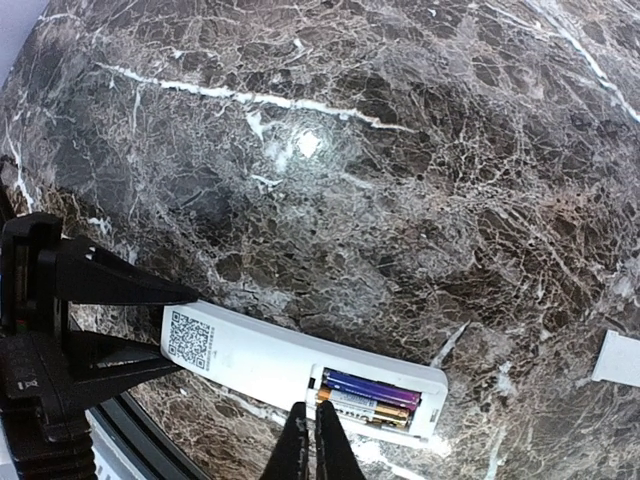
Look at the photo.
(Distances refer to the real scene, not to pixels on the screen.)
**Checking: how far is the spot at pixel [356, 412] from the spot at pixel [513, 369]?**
79 mm

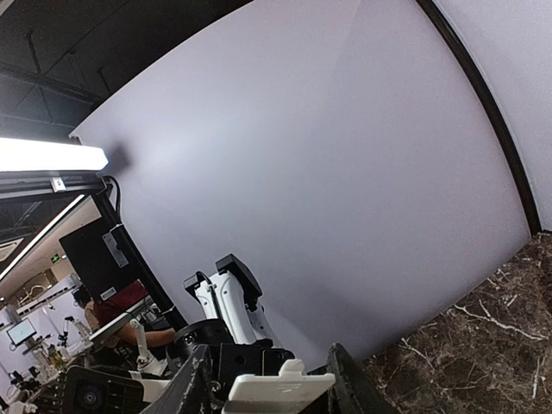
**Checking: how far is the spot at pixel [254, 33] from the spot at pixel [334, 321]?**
747 mm

